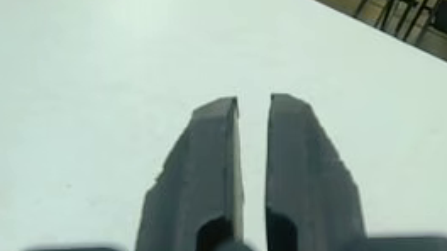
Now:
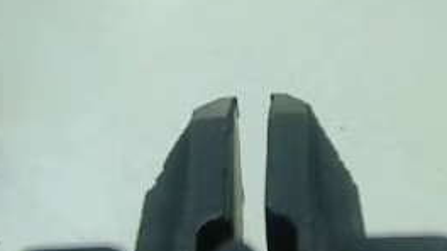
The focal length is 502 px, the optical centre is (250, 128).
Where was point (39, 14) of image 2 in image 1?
[27, 89]
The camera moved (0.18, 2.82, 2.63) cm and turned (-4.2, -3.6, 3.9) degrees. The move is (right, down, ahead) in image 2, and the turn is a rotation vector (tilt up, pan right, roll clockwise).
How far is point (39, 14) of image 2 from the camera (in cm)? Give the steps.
Same point in image 1: (27, 89)
Lens distortion: small
With the camera's turn undone = (27, 89) rotated by (4.2, 3.6, -3.9) degrees = (59, 67)
Disparity in y = 67 - 14 = 53 px
Pixels from centre = 67 - 128 = -61 px
Depth = (focal length * move down - pixels from centre * move ahead) / disparity = (502 * 2.82 - (-61) * 2.63) / 53 = (1415.64 - (-160.43)) / 53 = 1576.07 / 53 = 29.7 cm
